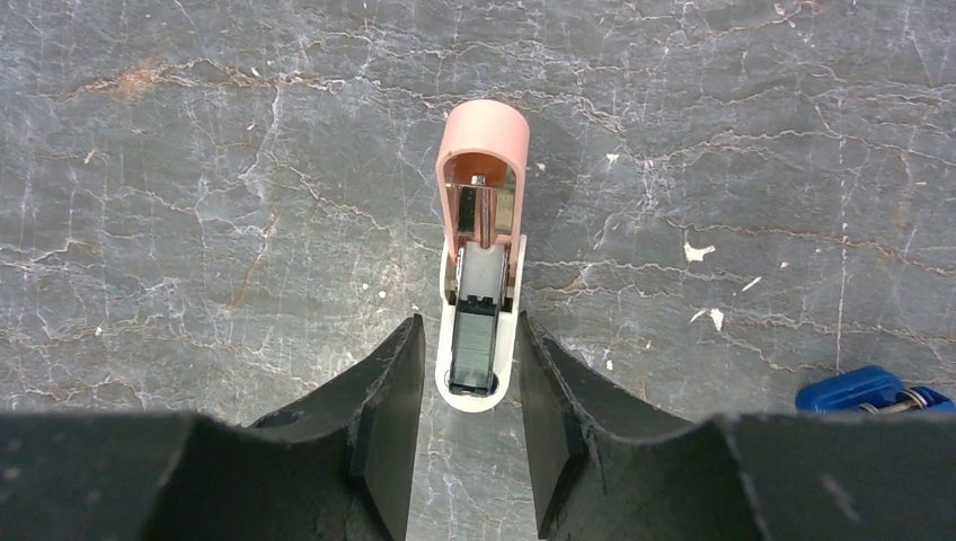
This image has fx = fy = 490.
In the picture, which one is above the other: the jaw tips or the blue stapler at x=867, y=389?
the jaw tips
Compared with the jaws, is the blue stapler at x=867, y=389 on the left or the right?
right
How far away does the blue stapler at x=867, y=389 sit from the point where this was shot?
6.4 in
